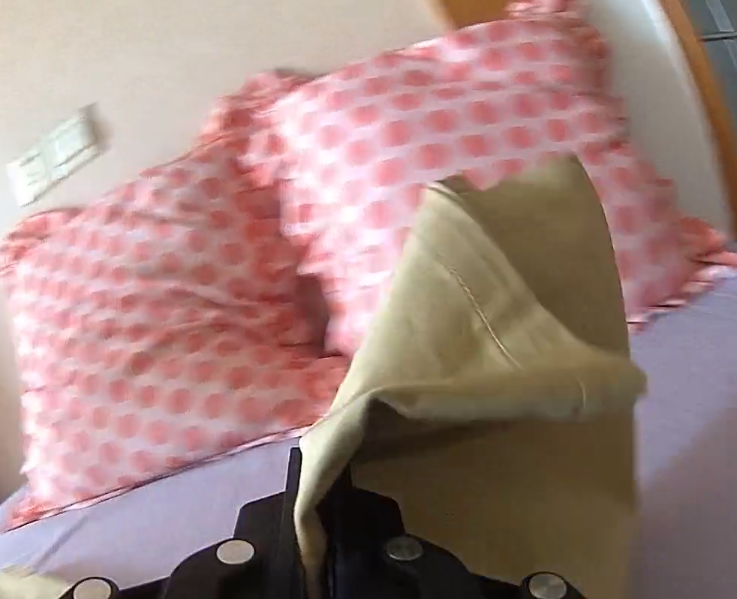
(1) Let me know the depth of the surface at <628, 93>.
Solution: 56.0 cm
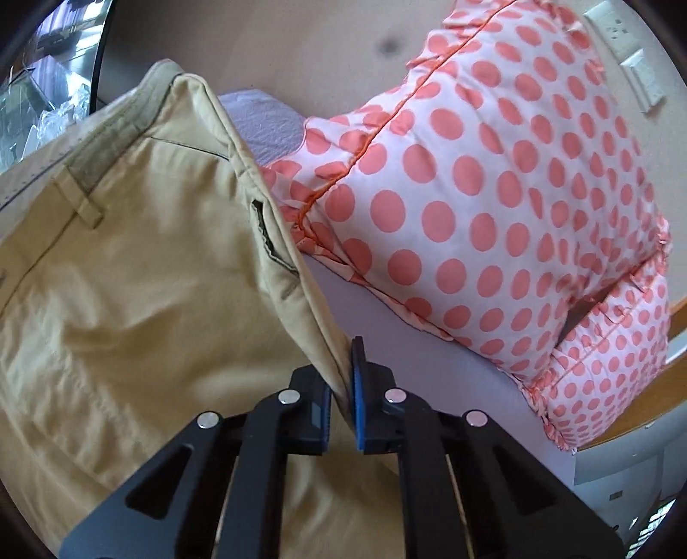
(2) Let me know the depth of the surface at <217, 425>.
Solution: 6.3 cm
